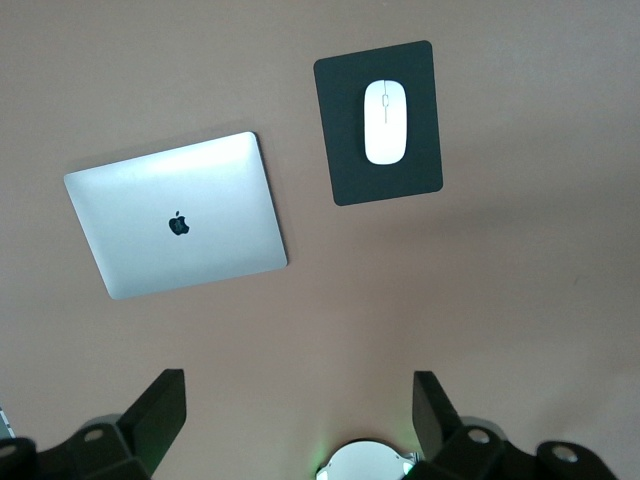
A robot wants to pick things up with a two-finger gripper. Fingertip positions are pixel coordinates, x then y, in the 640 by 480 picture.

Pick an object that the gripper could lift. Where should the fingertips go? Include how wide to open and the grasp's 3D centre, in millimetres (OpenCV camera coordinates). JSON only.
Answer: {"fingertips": [[357, 123], [411, 122]], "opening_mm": 77, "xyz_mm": [87, -173, 552]}

